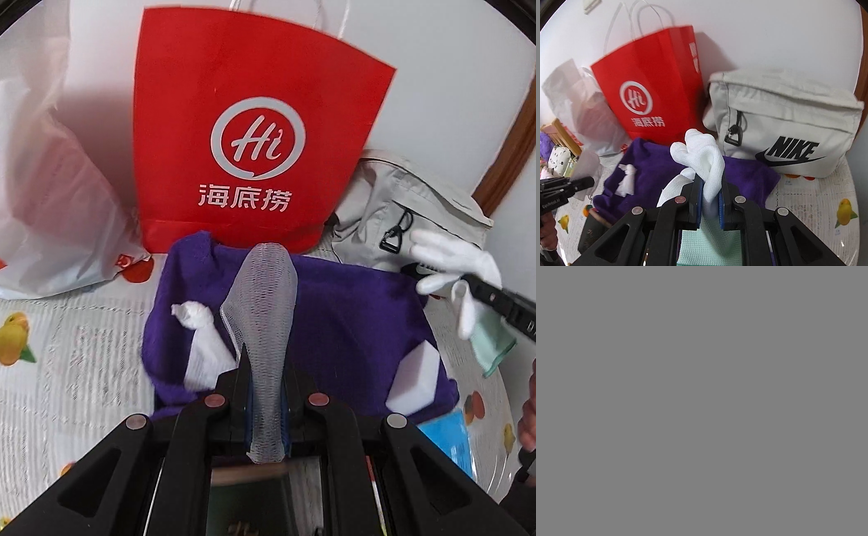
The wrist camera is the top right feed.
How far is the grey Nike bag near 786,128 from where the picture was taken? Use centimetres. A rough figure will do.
20 cm
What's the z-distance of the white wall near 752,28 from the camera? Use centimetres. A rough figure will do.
23 cm
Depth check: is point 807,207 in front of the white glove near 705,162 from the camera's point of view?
no
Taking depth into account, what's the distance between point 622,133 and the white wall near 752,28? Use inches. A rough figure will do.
18 in
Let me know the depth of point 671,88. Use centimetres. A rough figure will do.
24 cm
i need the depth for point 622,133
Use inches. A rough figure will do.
15 in
